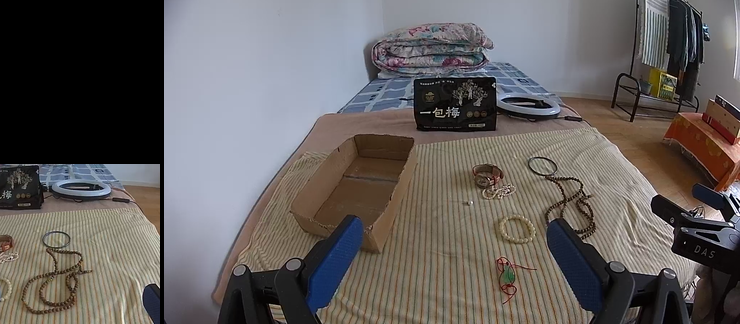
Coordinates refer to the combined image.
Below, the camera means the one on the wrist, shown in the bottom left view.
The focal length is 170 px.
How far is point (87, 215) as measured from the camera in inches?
21.28

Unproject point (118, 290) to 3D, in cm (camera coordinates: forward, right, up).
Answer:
(31.5, 7.4, -8.8)

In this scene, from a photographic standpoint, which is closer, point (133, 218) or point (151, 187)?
point (133, 218)

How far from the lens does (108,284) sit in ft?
1.07

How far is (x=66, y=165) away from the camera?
1.24 metres

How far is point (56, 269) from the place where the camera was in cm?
34.9

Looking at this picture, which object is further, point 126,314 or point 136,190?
point 136,190

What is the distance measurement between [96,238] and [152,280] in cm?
18.1

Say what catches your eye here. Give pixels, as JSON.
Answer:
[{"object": "long brown wooden bead necklace", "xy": [57, 284]}]

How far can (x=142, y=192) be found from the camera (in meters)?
1.69

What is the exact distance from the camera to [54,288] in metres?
0.32

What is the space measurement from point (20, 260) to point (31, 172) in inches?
12.87

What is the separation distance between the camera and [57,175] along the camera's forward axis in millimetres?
988

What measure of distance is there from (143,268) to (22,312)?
0.27 metres

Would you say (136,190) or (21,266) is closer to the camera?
(21,266)

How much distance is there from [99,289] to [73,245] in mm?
144

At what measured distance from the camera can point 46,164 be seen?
4.027 ft

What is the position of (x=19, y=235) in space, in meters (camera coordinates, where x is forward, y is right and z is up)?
(0.449, -0.165, 0.022)
